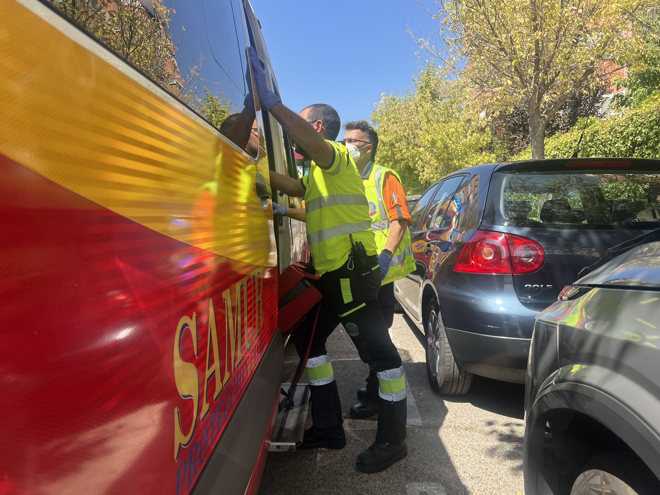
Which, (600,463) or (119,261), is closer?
(119,261)

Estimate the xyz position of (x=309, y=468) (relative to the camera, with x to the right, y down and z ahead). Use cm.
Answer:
(-12, 123, 250)

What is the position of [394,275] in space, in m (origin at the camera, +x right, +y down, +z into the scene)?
(0.45, 0.20, 3.10)

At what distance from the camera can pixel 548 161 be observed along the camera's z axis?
2992 mm

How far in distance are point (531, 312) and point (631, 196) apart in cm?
113

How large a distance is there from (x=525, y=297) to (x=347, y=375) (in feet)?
5.63

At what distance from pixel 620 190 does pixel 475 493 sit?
6.94ft

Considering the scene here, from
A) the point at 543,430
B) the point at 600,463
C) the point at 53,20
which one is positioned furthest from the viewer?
the point at 543,430

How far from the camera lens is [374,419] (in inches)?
119

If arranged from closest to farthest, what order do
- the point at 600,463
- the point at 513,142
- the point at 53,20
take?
1. the point at 53,20
2. the point at 600,463
3. the point at 513,142

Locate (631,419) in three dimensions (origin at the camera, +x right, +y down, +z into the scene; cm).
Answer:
(74, 42, 109)

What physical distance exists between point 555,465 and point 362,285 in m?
1.12

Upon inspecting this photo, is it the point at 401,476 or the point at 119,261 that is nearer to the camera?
the point at 119,261

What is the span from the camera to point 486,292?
273 cm

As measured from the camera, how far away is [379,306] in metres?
2.43

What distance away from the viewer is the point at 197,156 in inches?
48.9

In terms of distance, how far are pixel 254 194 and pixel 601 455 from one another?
1531mm

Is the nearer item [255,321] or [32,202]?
[32,202]

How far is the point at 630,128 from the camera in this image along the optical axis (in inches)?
436

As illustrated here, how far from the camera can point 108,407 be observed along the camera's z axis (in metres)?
0.74

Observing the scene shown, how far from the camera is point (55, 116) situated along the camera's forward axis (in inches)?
27.1

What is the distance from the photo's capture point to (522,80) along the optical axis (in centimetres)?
830

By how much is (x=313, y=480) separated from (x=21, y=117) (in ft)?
7.53
